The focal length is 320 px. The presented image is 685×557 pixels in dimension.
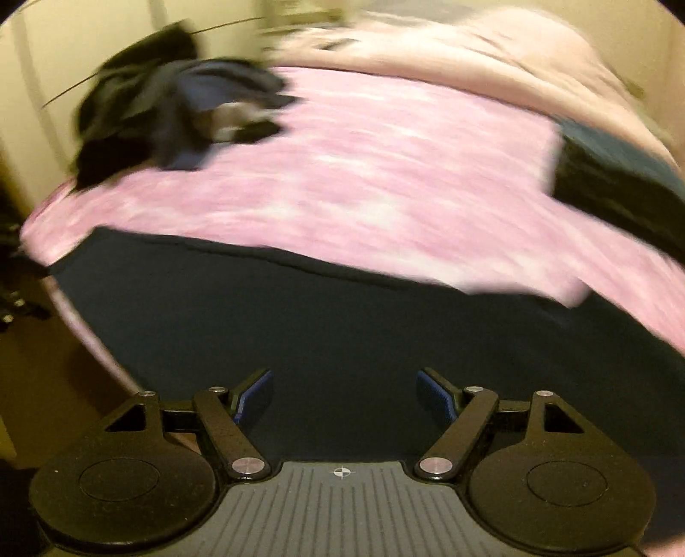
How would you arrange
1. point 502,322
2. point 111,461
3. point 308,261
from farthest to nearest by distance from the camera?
point 308,261 > point 502,322 > point 111,461

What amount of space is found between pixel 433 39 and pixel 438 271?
1100mm

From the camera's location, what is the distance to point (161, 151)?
1.665ft

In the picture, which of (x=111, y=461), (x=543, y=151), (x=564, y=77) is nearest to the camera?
(x=111, y=461)

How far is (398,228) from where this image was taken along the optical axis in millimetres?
357

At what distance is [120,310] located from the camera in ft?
0.95

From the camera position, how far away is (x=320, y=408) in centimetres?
22.1

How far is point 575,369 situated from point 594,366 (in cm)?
2.5

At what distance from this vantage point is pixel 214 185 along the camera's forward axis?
1.445ft

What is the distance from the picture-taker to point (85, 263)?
341 mm

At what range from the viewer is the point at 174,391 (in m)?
0.23

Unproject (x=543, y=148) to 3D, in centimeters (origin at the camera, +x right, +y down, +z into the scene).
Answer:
(45.2, -33.3, 54.3)

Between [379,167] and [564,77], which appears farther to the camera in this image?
[564,77]

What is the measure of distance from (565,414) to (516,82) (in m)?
1.05

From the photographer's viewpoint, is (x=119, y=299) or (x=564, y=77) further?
(x=564, y=77)

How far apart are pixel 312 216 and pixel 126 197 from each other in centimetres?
35.1

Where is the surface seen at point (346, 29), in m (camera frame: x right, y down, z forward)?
(0.042, -1.318, 1.149)

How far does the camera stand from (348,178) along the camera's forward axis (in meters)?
0.43

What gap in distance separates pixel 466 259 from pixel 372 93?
64.7cm

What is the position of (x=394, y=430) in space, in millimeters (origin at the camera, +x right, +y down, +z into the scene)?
(38, 89, 205)

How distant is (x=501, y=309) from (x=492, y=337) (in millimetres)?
40

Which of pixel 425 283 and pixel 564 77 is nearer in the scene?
pixel 425 283

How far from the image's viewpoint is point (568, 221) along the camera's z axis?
0.37 meters
